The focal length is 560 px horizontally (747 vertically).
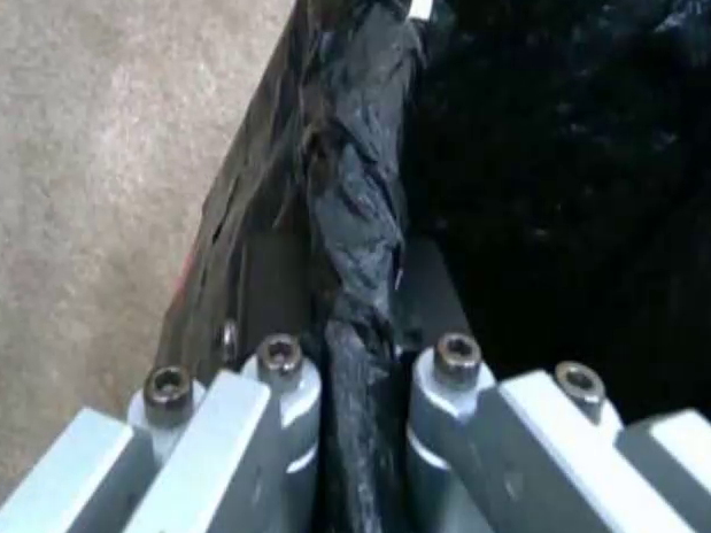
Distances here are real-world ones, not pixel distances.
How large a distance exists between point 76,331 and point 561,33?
349 mm

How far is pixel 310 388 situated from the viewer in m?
0.083

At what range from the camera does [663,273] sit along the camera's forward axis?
9.42 inches

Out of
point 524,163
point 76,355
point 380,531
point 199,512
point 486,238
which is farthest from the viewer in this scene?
point 76,355

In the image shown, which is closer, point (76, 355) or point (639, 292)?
point (639, 292)

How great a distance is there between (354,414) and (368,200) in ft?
0.089

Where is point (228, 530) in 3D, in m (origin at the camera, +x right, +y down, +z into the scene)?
(-0.014, 0.022, 0.064)

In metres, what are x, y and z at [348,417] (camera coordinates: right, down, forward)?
(-0.001, 0.016, 0.084)

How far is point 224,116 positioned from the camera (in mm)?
567

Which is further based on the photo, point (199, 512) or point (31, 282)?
point (31, 282)

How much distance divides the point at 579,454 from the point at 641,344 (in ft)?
0.671

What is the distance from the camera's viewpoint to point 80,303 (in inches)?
15.84

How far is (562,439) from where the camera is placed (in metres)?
0.068

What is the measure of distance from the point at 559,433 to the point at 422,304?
1.28 inches

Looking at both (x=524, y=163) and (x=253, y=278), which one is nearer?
(x=253, y=278)

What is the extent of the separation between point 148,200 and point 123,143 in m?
0.049

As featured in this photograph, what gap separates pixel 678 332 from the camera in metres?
0.241

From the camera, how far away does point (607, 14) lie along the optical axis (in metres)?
0.183

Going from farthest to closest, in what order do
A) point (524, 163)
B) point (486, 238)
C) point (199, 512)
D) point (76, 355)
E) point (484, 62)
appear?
point (76, 355)
point (486, 238)
point (524, 163)
point (484, 62)
point (199, 512)

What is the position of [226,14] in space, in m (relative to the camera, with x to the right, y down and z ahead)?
(-0.149, -0.220, 0.635)

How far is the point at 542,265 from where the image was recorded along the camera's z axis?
9.80 inches

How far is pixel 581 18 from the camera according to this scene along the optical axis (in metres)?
0.183
